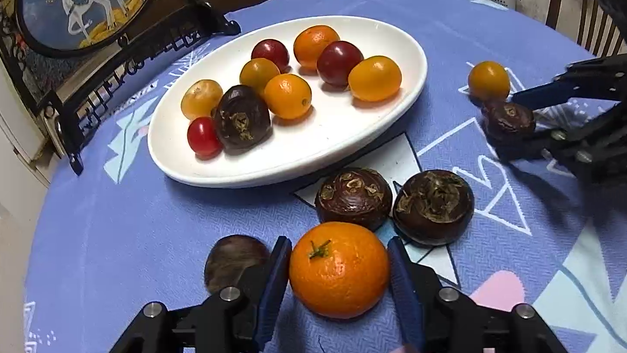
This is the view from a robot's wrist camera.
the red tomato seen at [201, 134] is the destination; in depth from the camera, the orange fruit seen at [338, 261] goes farther
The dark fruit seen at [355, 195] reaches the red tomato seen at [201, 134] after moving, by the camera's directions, 11.0 centimetres to the left, 4.1 centimetres up and 4.2 centimetres forward.
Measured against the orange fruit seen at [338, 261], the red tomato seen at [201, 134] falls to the left in the image.
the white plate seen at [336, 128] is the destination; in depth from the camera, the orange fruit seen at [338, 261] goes farther
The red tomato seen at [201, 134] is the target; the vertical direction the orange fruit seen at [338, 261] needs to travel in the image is up.
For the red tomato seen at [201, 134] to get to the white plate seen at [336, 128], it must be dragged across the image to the right.
